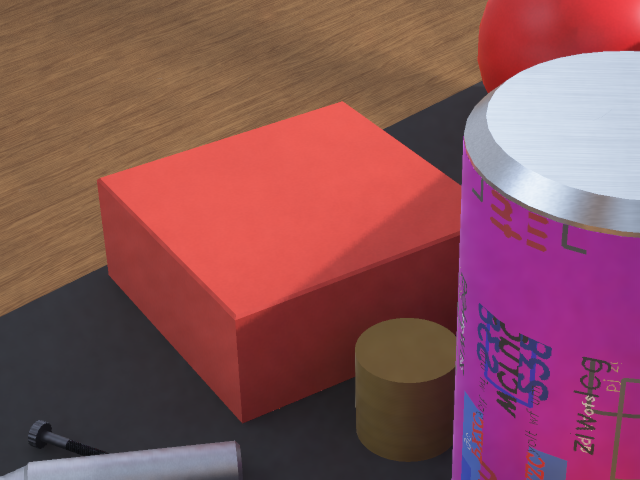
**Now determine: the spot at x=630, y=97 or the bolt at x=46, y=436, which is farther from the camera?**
the bolt at x=46, y=436

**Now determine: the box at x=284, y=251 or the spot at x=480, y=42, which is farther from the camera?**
the spot at x=480, y=42

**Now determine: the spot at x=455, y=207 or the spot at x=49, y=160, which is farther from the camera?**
the spot at x=49, y=160

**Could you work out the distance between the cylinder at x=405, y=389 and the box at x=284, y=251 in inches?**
2.2 inches

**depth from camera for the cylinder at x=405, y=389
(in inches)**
14.1 inches

